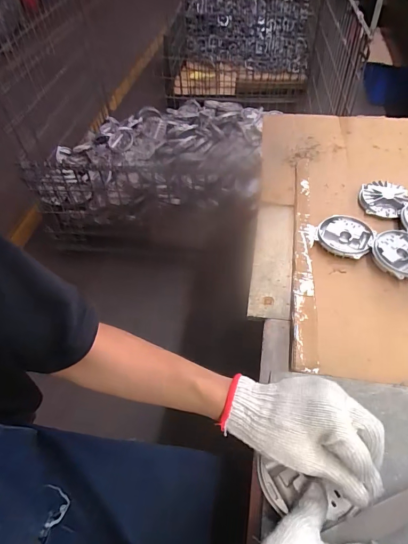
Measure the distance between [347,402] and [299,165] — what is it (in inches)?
27.93

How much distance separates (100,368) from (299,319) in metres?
0.34

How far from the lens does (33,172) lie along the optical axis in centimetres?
144.6

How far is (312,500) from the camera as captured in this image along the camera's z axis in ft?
1.03

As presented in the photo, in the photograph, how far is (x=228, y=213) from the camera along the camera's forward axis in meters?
1.47

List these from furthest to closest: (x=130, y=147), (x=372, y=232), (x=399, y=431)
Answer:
(x=130, y=147)
(x=372, y=232)
(x=399, y=431)

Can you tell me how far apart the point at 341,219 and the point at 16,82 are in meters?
1.34

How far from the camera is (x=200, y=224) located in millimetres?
1543

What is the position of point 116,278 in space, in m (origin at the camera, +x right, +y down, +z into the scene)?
(-0.432, 0.040, 1.769)

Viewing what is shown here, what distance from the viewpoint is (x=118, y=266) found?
5.710 ft

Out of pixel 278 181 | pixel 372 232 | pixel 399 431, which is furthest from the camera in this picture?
pixel 278 181

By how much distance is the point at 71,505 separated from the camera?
0.41 meters

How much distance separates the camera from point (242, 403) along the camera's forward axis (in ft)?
1.08

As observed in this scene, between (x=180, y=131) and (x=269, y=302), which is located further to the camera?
(x=180, y=131)

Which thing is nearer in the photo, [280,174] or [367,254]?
[367,254]

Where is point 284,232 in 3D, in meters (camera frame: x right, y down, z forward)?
(0.167, -0.081, 0.731)

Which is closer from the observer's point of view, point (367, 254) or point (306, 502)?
point (306, 502)

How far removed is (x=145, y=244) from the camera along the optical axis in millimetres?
1660

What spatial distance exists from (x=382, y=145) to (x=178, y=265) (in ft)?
3.26

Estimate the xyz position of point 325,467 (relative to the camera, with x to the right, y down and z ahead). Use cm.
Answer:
(11.1, 17.8, 30.1)

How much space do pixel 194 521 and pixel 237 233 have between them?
1.16 meters

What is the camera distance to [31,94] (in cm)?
143.5
